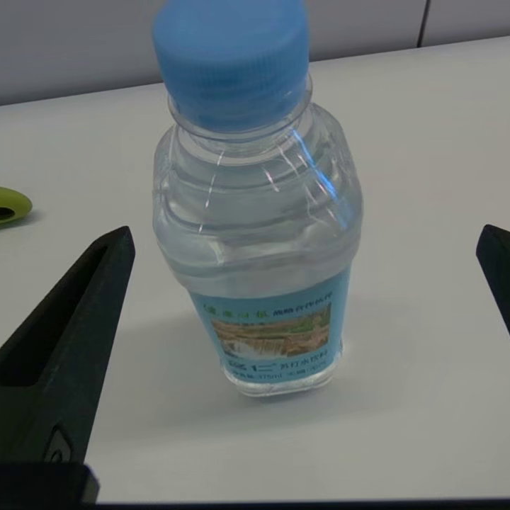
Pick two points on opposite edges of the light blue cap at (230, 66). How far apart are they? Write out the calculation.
True span ≈ 3.0 cm
Opposite edges: (159, 66), (307, 66)
Apparent span = 307 - 159 = 148 px
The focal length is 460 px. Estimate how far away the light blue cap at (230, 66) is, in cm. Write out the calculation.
Depth = focal length · true span / apparent span = 460 · 3.0 / 148 = 9.3 cm
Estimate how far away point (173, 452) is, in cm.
21.1
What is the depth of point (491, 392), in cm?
21.9
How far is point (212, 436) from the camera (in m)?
0.214
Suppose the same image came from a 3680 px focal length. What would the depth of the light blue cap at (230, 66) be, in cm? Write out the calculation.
Depth = focal length · true span / apparent span = 3680 · 3.0 / 148 = 74.6 cm
